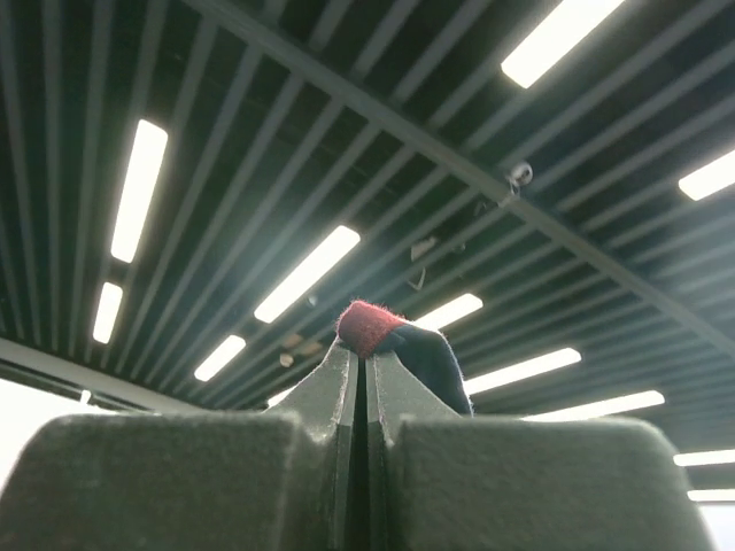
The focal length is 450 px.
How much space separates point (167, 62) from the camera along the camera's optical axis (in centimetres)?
156.2

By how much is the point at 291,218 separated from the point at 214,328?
1.293m

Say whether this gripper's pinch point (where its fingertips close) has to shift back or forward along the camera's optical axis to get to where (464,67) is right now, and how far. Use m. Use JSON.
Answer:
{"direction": "forward", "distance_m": 1.191}

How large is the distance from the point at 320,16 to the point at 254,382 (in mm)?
2759

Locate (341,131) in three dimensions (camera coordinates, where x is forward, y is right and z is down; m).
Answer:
(1.607, -0.094, -0.533)

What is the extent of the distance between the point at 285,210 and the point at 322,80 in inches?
28.02

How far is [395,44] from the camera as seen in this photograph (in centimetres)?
133.3

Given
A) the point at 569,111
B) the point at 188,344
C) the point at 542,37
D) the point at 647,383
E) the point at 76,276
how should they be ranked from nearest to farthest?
the point at 542,37, the point at 569,111, the point at 647,383, the point at 76,276, the point at 188,344

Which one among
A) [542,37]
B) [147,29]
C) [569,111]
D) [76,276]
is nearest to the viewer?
[542,37]

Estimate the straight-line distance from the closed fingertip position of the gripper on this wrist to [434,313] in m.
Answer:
2.111

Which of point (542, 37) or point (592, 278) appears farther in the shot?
point (592, 278)

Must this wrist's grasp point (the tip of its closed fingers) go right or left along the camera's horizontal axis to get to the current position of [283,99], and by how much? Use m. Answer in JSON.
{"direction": "left", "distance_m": 0.290}

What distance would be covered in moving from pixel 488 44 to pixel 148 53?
3.690 ft

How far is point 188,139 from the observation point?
5.922 ft

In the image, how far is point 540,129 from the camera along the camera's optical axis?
1415 mm

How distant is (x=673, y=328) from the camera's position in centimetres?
192.8

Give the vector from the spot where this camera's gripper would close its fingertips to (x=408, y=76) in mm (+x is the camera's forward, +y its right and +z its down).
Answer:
(1231, 125, -647)

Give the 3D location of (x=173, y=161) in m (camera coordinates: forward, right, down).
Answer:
(1.915, -0.828, -0.510)

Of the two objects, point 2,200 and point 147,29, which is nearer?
point 147,29

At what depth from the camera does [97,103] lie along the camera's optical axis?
1.730m

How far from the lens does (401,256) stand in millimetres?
2057

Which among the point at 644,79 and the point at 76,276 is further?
the point at 76,276

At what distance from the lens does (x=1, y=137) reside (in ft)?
6.357

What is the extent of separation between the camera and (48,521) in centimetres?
3.0

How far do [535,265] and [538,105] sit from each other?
0.759 meters

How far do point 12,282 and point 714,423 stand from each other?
425.8cm

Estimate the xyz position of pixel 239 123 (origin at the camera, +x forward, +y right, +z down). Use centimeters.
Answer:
(169.6, -48.5, -59.4)
